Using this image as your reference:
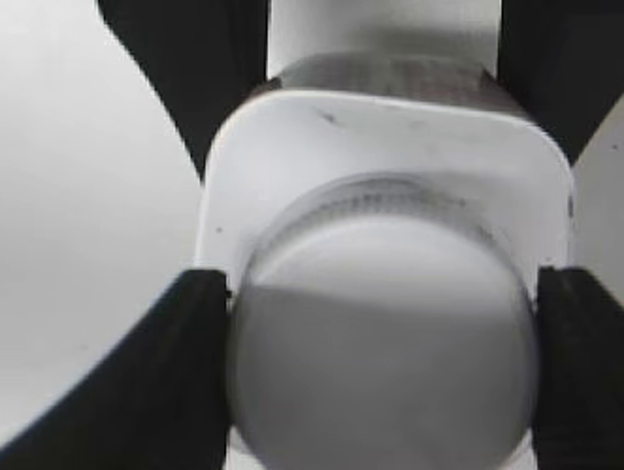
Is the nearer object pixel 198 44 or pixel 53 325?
pixel 198 44

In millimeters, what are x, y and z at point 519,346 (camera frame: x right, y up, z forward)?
(24, -13, 109)

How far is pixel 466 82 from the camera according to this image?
15.2 centimetres

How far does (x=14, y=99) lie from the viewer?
0.234 m

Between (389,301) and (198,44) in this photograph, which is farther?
(198,44)

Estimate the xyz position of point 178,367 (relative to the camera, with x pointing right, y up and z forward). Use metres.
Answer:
(-0.013, -0.013, 0.096)

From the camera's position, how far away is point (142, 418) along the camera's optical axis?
0.287 ft

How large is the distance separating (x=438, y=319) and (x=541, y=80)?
58mm

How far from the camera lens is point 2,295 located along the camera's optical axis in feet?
0.816

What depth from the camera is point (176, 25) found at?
0.468ft

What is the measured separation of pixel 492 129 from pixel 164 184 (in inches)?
4.81

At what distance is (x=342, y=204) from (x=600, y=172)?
0.437 ft

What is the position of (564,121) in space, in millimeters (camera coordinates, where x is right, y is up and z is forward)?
(43, 19, 153)

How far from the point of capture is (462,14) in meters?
0.218

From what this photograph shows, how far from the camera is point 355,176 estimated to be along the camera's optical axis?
13.1 centimetres

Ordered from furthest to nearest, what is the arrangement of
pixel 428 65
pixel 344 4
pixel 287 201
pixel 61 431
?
pixel 344 4 → pixel 428 65 → pixel 287 201 → pixel 61 431

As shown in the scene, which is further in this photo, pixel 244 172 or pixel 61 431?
pixel 244 172

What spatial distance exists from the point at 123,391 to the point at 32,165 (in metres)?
0.159

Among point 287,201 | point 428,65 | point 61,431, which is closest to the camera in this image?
point 61,431

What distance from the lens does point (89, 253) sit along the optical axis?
0.243 m

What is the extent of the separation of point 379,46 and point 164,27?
8.9 centimetres

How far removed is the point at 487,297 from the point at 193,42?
65mm

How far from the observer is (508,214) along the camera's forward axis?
0.433 ft
